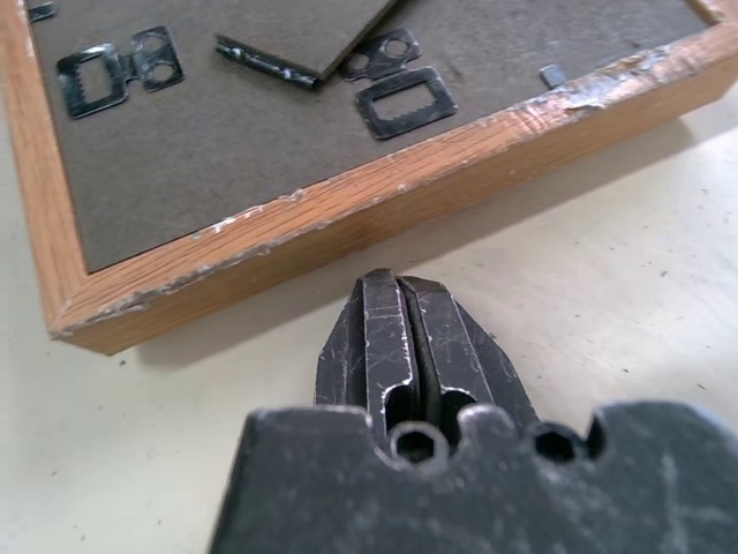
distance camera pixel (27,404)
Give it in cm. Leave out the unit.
11
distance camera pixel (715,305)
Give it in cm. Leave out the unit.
11
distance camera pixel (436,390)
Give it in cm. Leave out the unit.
6
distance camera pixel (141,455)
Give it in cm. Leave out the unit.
11
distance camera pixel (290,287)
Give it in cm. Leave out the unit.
12
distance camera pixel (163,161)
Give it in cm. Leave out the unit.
11
